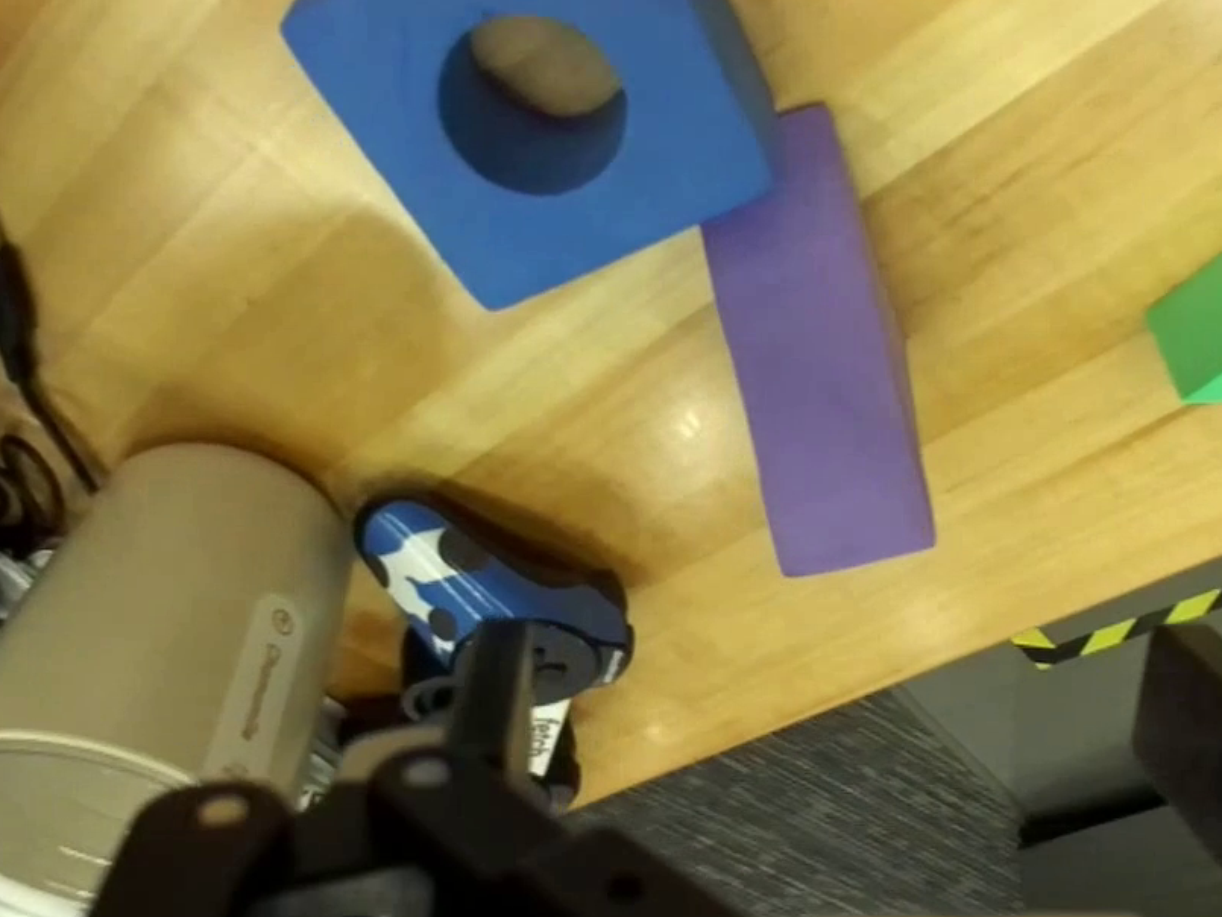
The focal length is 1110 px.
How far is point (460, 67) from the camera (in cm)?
24.0
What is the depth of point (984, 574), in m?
0.357
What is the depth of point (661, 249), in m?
0.289
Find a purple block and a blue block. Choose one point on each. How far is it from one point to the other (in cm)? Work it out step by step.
Purple block: pixel (793, 271), depth ≈ 25.4 cm
Blue block: pixel (544, 195), depth ≈ 24.0 cm
Gap across the image ≈ 5.7 cm
Depth gap = 25.4 - 24.0 = 1.4 cm
Total distance = sqrt(gap across the image^2 + depth gap^2) = sqrt(5.7^2 + 1.4^2) = 5.9 cm
